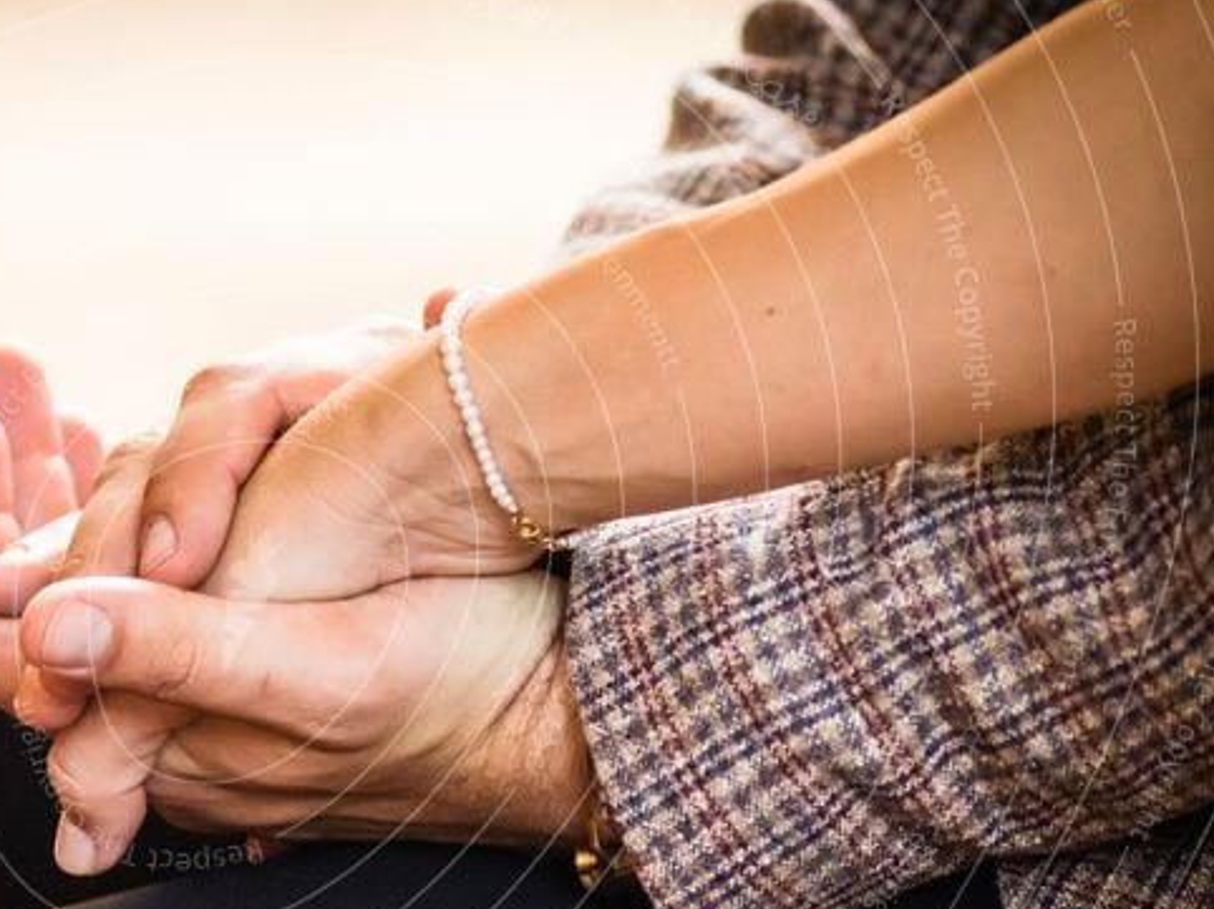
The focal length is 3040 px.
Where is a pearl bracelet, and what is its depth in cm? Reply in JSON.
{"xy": [477, 424], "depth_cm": 82.3}
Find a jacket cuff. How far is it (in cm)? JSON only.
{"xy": [744, 718], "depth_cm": 80.3}
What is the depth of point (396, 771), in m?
0.859
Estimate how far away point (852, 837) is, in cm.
80.4
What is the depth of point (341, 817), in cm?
87.1
